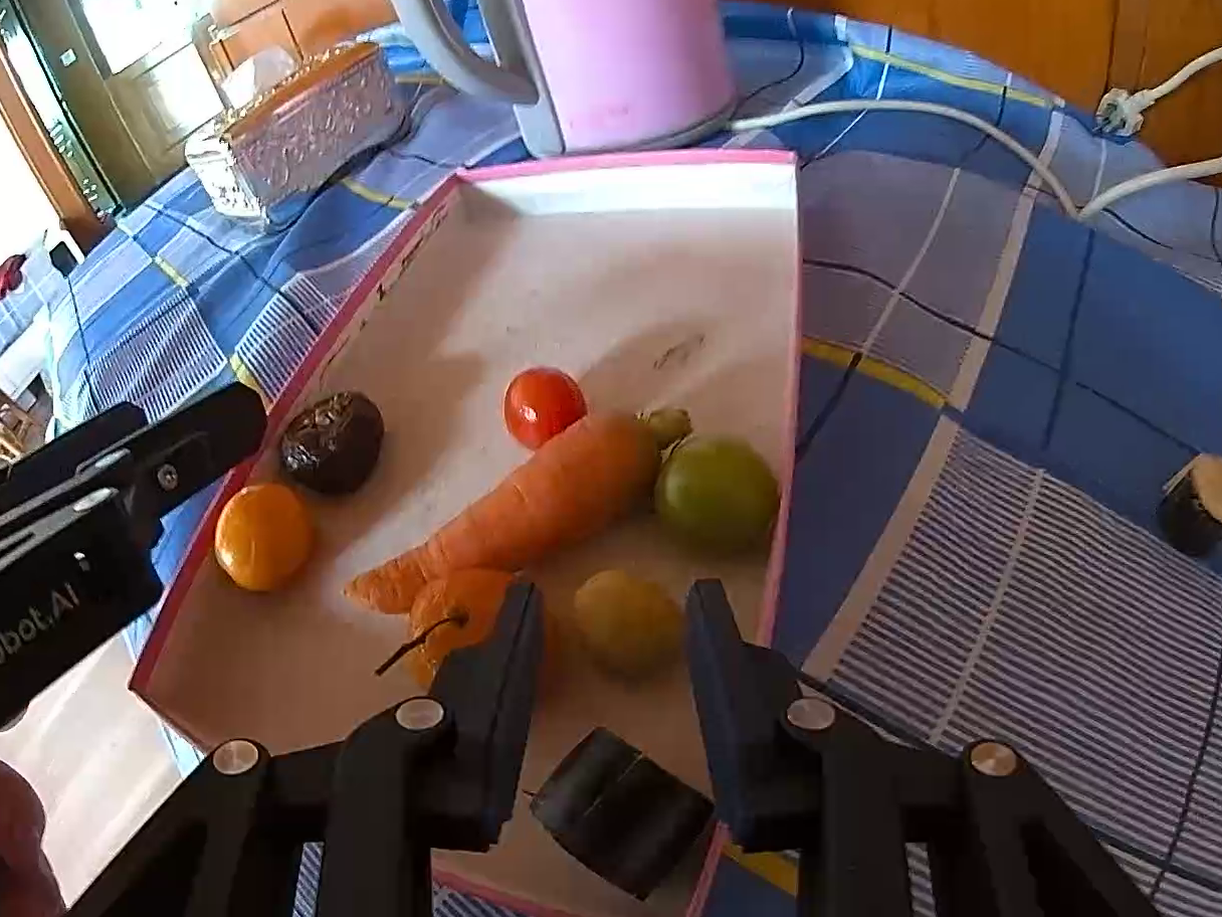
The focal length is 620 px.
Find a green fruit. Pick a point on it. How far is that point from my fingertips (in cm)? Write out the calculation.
Where the fingertips would meet: pixel (618, 602), depth ≈ 12.9 cm
Green fruit: pixel (715, 495), depth ≈ 15.9 cm
Forward = object depth - fingertip depth = 15.9 - 12.9 = 3.0 cm
Right of the fingertips ≈ 2.5 cm
Down from the fingertips ≈ -2.0 cm
Distance = sqrt(forward^2 + right^2 + down^2) = sqrt(3.0^2 + 2.5^2 + (-2.0)^2) = 4.4 cm
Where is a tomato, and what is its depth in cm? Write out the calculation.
Location: (544, 406)
Opposite edges: (505, 427), (574, 380)
Span in the image = sqrt((574 - 505)^2 + (427 - 380)^2) = 83 px
Actual span ≈ 2.7 cm
Depth = focal length * actual span / span in the image = 620 * 2.7 / 83 = 20.2 cm
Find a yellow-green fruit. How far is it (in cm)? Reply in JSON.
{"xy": [627, 620], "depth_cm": 15.0}
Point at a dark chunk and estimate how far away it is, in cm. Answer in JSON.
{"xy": [622, 806], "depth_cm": 10.7}
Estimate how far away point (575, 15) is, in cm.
27.1
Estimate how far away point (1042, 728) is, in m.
0.125
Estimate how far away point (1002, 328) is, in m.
0.215
